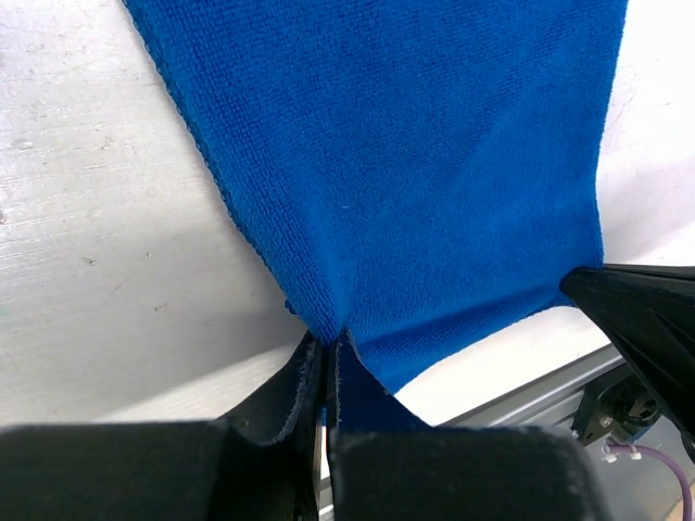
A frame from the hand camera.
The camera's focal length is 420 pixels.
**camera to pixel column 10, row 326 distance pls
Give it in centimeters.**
10.8 cm.

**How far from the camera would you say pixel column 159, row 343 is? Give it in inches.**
5.1 in.

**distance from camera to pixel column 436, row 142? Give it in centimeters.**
13.8 cm.

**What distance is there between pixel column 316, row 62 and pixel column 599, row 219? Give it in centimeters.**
16.7 cm.

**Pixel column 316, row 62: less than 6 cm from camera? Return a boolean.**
False

